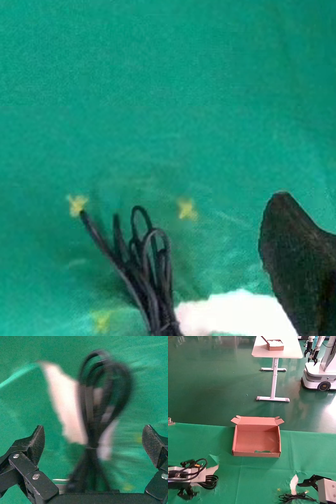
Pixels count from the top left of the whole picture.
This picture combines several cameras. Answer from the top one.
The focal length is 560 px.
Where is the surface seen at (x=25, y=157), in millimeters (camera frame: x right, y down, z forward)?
(-90, -7, 345)

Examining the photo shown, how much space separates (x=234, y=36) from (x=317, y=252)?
12.41 inches

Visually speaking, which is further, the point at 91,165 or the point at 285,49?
the point at 285,49

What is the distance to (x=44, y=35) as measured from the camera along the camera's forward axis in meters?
0.379

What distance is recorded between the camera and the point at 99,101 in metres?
0.373

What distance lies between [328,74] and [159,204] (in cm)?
16.5

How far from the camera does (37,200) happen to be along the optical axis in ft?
1.109

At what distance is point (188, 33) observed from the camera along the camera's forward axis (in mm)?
412

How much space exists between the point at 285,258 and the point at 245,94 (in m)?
0.275

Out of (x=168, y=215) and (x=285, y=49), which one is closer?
(x=168, y=215)

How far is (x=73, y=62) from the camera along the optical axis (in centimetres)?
37.8

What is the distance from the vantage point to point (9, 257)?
1.054 ft

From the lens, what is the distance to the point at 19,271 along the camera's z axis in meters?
0.320

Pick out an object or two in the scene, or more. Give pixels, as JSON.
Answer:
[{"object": "thin cable", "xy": [151, 289]}]

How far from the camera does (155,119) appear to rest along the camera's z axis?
1.249 ft

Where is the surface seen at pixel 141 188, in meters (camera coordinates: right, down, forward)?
(-0.018, 0.013, 0.361)

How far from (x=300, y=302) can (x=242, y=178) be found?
0.823 ft
